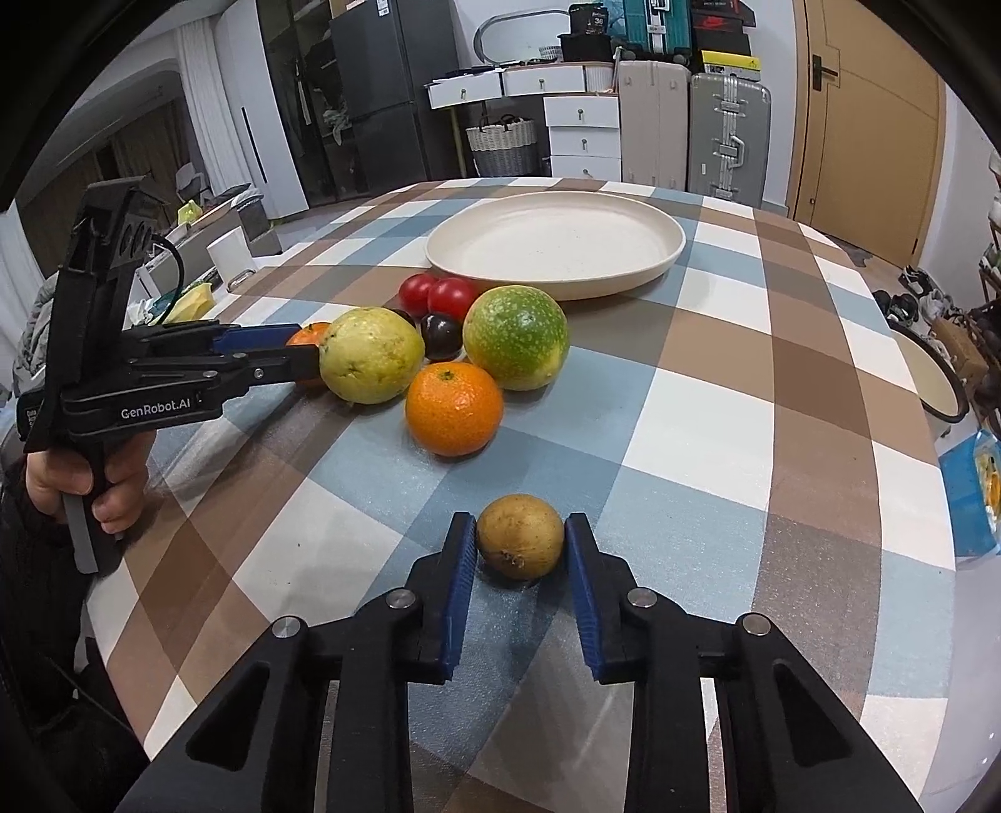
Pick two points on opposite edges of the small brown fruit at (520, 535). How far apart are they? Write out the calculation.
Real size ≈ 2.7 cm
Endpoints: (520, 493), (520, 581)
Apparent size = 581 - 493 = 88 px
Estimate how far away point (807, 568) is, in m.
0.110
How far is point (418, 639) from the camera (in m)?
0.066
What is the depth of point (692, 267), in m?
0.256
